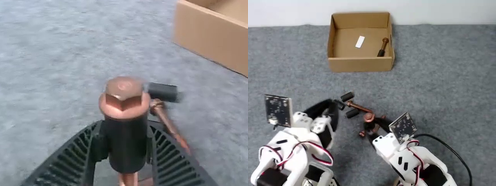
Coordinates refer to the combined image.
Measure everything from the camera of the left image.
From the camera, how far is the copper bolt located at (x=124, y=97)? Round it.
~11 centimeters.
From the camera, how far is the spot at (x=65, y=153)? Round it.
~11 centimeters.
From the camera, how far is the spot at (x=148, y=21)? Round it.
~41 centimeters.
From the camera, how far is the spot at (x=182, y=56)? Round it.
~35 centimeters.
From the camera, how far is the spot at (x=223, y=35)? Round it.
~30 centimeters.
